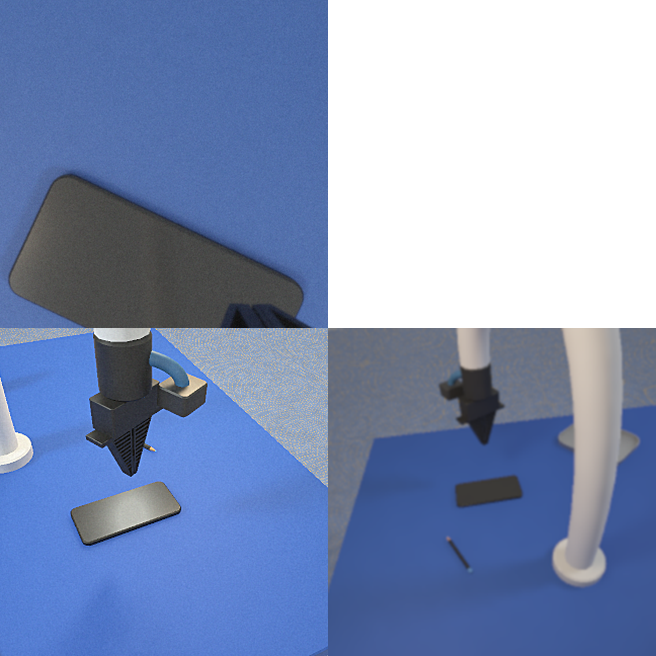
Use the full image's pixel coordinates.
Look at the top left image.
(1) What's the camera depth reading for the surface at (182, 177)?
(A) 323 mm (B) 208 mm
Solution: B
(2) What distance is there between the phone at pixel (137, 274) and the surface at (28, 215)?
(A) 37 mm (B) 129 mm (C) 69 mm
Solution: C
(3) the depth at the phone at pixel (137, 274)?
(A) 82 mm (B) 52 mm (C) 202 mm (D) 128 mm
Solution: C
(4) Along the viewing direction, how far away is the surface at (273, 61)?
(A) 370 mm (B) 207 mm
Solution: B
